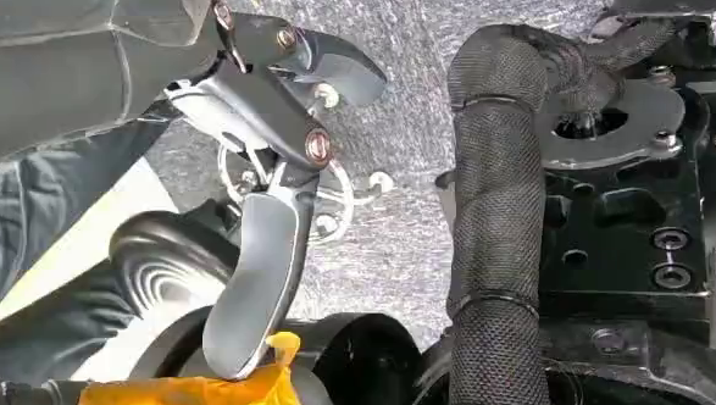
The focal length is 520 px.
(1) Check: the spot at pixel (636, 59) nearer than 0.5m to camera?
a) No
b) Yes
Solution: b
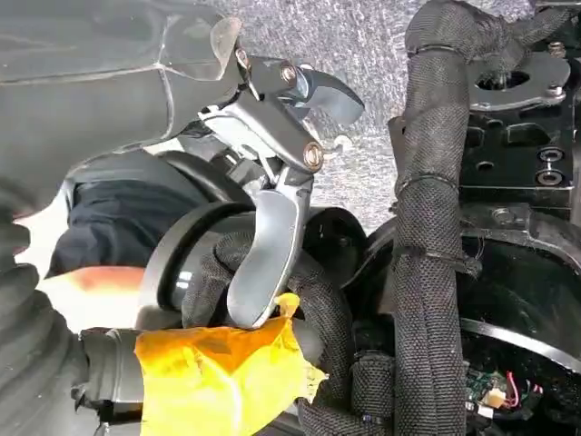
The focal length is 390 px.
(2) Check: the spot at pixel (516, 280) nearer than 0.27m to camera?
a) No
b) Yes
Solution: b
